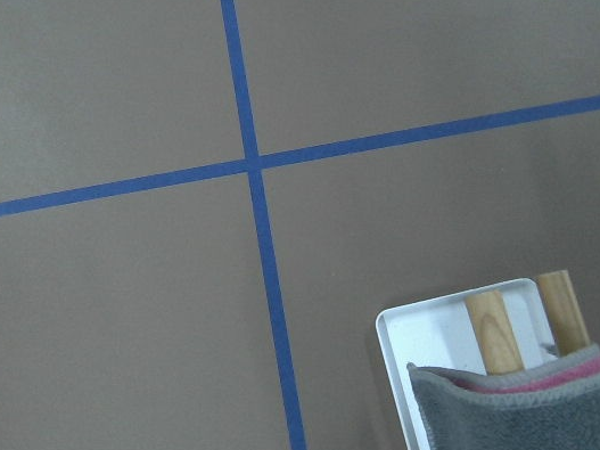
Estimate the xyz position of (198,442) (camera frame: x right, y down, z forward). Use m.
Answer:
(-0.067, 0.145, 0.350)

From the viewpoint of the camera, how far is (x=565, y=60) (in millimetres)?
376

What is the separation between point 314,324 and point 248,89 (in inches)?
6.96

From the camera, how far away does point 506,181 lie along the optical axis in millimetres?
364

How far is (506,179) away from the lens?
36.5 cm

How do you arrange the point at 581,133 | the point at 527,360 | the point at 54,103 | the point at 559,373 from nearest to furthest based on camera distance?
the point at 559,373 < the point at 527,360 < the point at 581,133 < the point at 54,103

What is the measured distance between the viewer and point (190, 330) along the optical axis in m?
0.363

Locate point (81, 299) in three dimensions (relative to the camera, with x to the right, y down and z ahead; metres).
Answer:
(-0.156, 0.053, 0.373)

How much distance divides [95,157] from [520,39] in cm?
32.0

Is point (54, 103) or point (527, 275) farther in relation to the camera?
point (54, 103)

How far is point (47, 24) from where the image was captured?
1.356 ft

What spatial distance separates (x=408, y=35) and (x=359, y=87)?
52 millimetres

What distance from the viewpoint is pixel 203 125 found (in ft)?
1.274

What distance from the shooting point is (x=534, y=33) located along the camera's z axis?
1.250ft

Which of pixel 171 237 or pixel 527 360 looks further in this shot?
pixel 171 237

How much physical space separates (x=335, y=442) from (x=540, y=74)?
0.939 feet

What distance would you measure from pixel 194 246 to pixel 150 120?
0.102 m

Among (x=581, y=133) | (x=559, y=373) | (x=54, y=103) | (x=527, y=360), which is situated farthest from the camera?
(x=54, y=103)

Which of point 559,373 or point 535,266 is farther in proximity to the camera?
point 535,266

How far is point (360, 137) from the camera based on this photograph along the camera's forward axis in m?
0.378

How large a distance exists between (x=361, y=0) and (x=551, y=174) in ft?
0.604

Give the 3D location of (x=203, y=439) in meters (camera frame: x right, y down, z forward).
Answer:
(-0.064, 0.143, 0.350)

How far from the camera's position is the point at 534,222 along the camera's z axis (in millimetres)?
359
